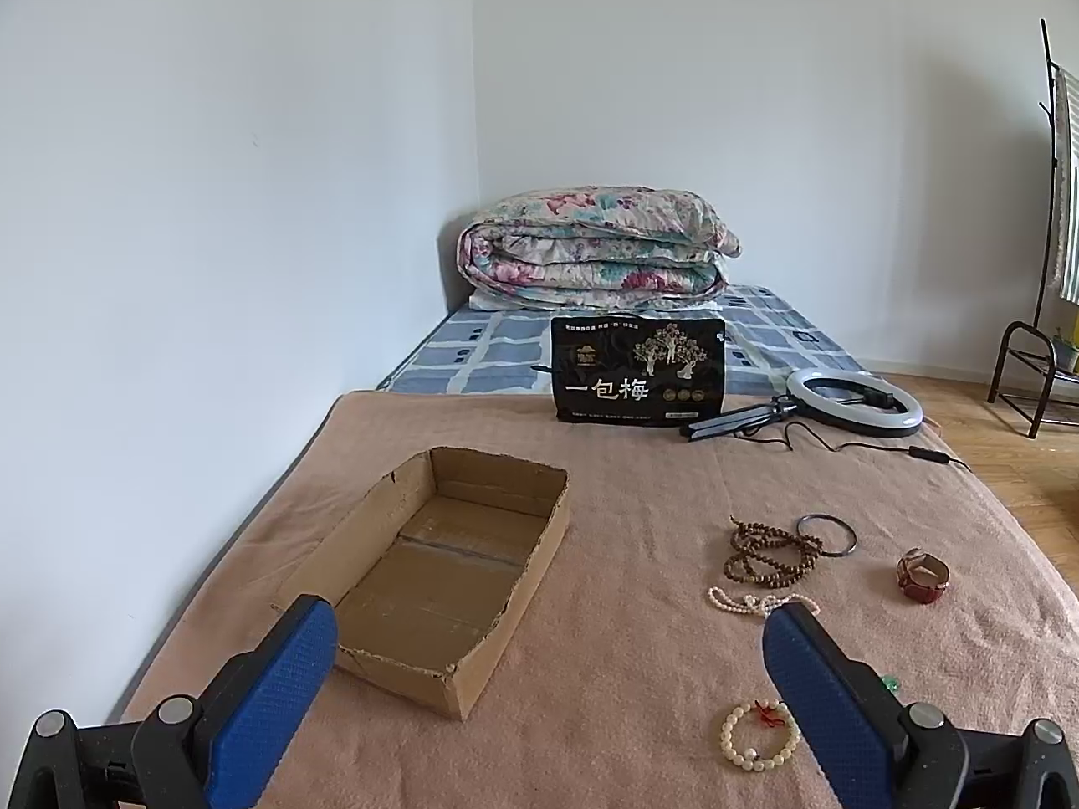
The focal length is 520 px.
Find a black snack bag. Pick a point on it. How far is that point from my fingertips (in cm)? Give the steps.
Where the fingertips would meet: at (543, 589), depth ≈ 13.1 cm
Black snack bag: at (633, 371), depth ≈ 68.4 cm
Ahead = object depth − fingertip depth = 68.4 − 13.1 = 55.3 cm
Right of the fingertips ≈ 12.0 cm
Down from the fingertips ≈ -14.7 cm
Straight-line distance = √(ahead² + right² + down²) = √(55.3² + 12.0² + (-14.7)²) = 58.5 cm
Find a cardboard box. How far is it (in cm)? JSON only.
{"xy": [428, 576], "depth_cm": 45.6}
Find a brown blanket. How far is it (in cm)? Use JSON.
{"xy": [582, 806], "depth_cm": 27.2}
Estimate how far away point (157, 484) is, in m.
0.401
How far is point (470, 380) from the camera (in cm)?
91.2
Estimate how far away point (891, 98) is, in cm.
125.6
